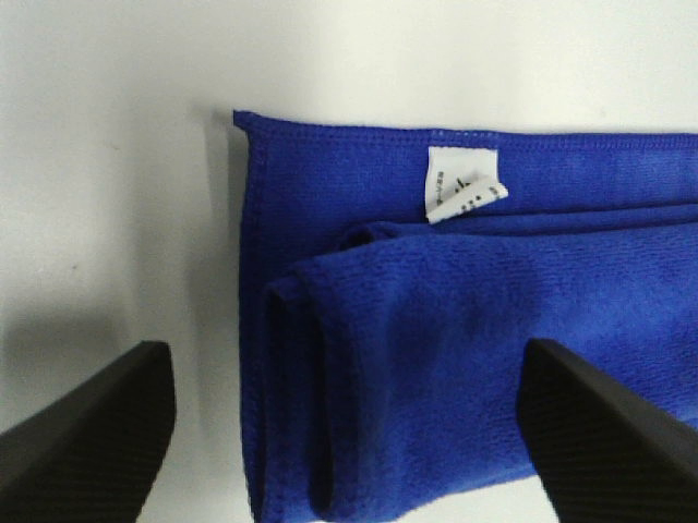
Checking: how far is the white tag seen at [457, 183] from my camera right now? Approximately 17.3 cm.
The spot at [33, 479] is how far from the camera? Approximately 6.8 cm.
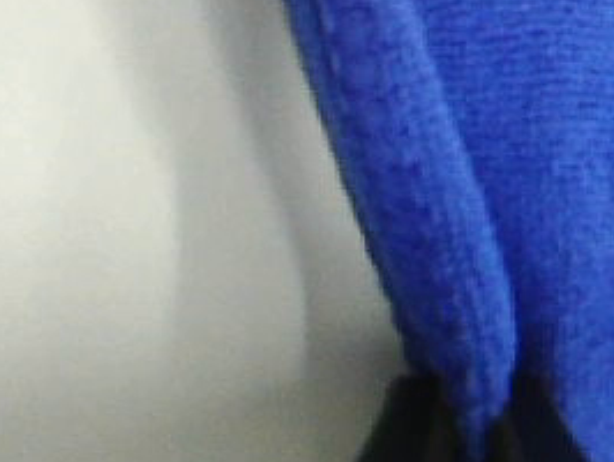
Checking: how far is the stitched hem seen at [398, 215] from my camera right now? Approximately 11.3 cm.
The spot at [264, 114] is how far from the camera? Approximately 11.8 cm.
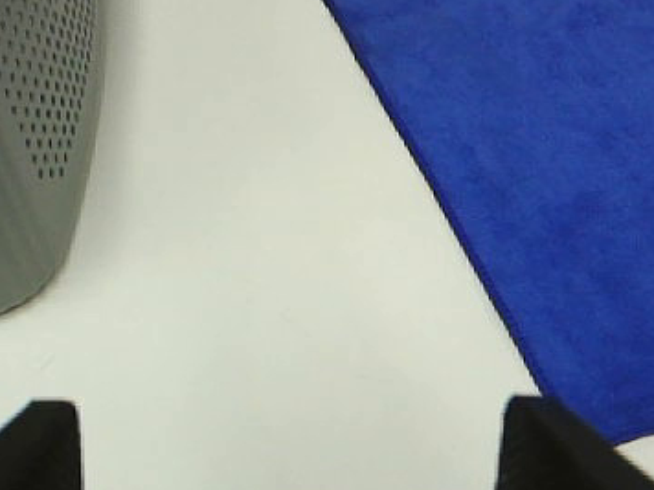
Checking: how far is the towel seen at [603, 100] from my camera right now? Approximately 51.9 cm.
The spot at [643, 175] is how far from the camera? Approximately 48.2 cm.
